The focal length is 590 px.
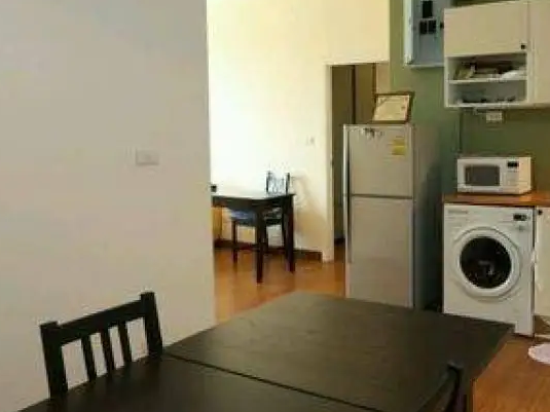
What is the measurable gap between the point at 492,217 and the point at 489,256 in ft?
0.89

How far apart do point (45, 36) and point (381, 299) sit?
285 cm

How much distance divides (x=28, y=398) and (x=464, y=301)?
8.47 feet

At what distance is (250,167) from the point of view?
655 centimetres

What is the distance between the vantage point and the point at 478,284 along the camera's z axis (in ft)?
12.4

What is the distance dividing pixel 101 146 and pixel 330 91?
3.51 metres

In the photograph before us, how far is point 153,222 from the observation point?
2.96m

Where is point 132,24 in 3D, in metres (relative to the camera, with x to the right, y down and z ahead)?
(-0.64, -0.84, 2.78)

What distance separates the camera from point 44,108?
8.21ft

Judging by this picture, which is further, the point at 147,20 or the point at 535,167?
the point at 535,167

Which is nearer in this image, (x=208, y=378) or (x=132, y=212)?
(x=208, y=378)

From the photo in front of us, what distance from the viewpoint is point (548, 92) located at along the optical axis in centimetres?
365

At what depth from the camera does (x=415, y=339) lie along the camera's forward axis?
5.57 feet

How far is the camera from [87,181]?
2677 mm

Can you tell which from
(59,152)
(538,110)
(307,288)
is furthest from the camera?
(307,288)

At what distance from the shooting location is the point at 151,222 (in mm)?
2952

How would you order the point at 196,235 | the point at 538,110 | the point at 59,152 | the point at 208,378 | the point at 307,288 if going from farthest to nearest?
the point at 307,288, the point at 538,110, the point at 196,235, the point at 59,152, the point at 208,378

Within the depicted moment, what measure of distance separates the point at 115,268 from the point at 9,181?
2.05 feet

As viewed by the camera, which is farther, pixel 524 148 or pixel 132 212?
pixel 524 148

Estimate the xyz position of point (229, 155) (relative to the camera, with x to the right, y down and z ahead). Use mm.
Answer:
(-475, -577, 6728)

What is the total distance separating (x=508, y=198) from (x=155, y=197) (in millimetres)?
2202

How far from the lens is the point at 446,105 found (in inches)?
167

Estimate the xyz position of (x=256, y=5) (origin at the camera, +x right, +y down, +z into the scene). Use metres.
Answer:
(-0.17, -2.13, 6.23)
